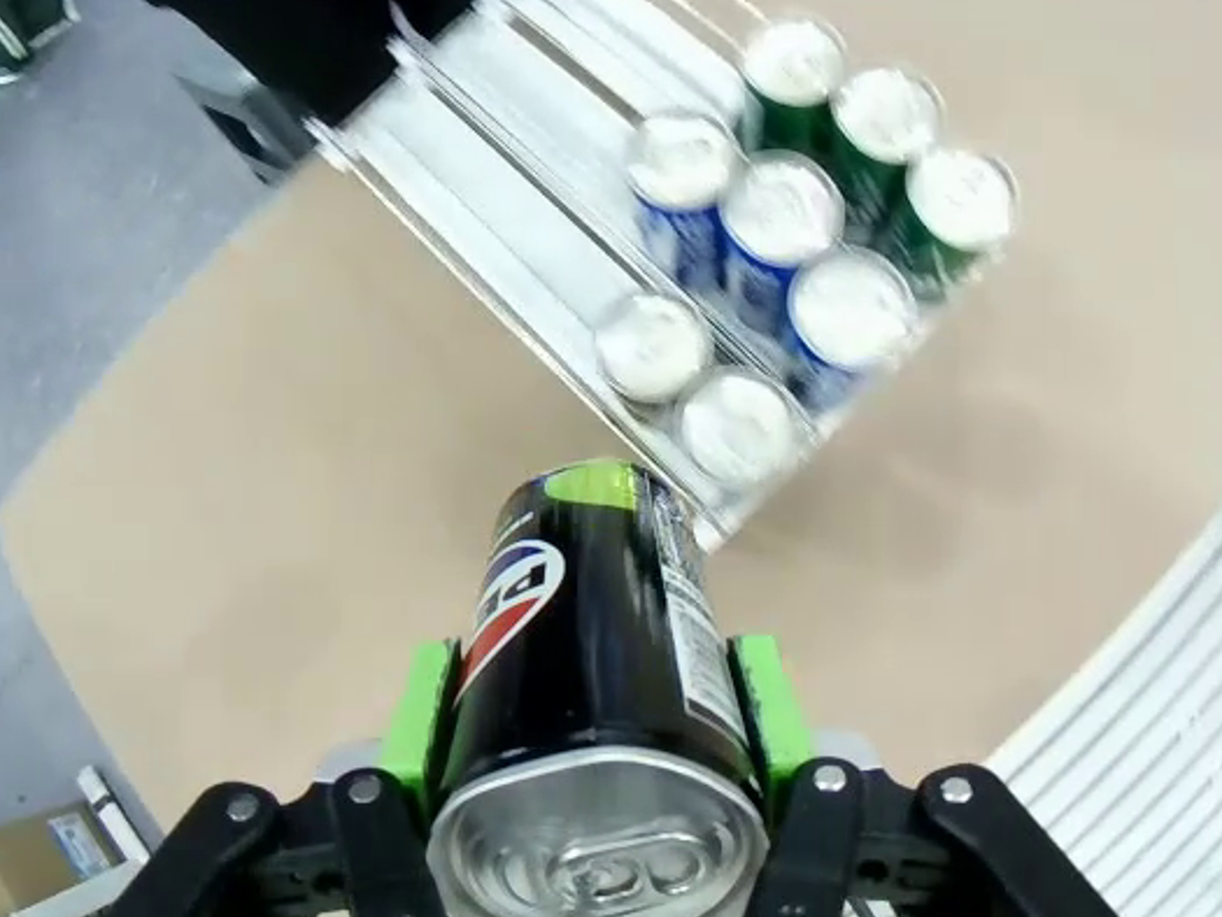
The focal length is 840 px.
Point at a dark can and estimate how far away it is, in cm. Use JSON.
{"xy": [599, 825], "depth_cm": 10.4}
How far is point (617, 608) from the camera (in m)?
0.13
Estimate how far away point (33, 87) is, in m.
1.78
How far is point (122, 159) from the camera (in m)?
1.67
